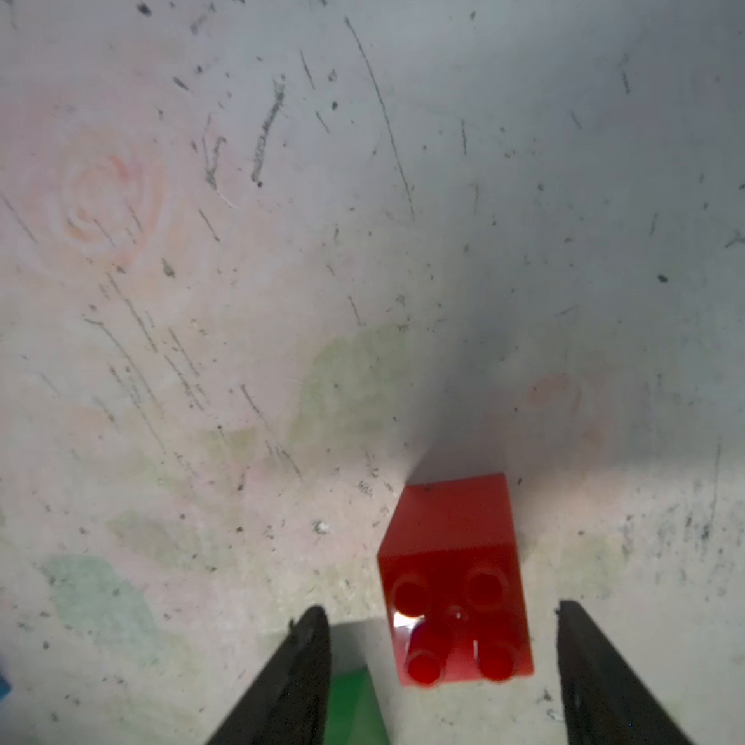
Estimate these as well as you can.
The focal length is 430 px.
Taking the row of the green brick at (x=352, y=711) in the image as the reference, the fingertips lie above it.
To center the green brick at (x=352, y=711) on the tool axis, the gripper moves 2.6cm to the left and 5.8cm down.
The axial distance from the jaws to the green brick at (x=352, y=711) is 1.3cm.
